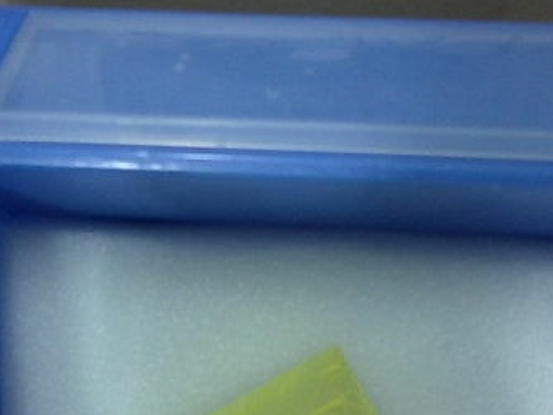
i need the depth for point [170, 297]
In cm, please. around 18.5 cm
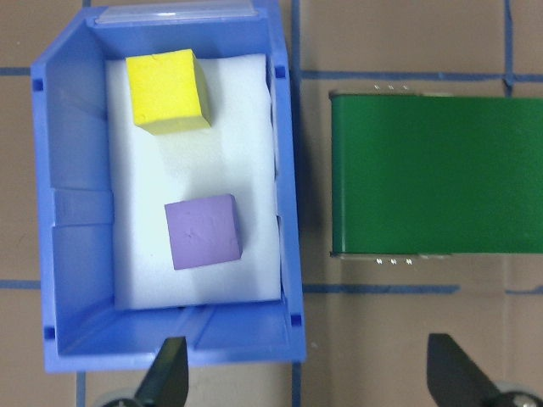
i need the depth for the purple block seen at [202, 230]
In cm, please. around 36.7 cm
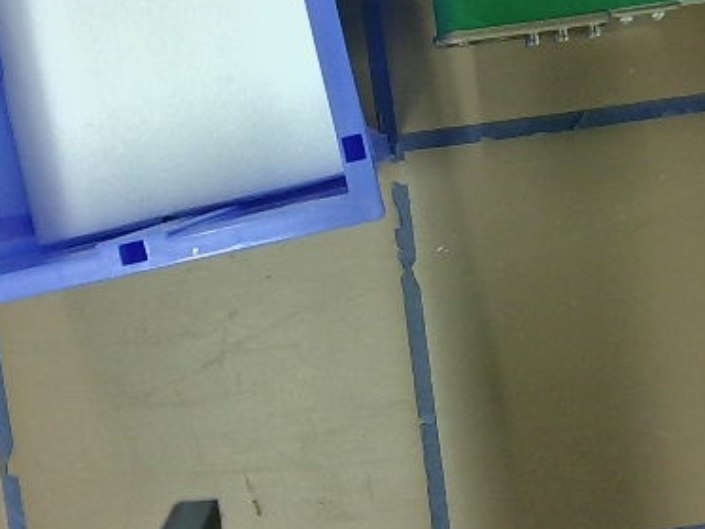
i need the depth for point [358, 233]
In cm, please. around 49.4 cm
